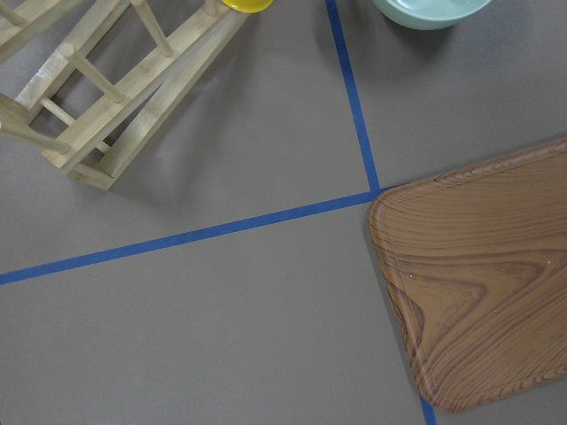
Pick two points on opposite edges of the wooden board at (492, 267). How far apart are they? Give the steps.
Real span ≈ 21.4 cm
Edge pixels: (464, 169), (528, 388)
Span in pixels = √((528 − 464)² + (388 − 169)²) = 228 px
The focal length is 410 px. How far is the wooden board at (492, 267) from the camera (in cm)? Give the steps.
Distance from the camera = focal length × real span / span in pixels = 410 × 21.4 / 228 = 38.5 cm
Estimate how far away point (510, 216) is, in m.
0.393
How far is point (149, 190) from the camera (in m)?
0.404
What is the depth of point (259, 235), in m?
0.402
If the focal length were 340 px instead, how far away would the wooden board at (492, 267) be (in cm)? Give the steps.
Distance from the camera = focal length × real span / span in pixels = 340 × 21.4 / 228 = 31.9 cm
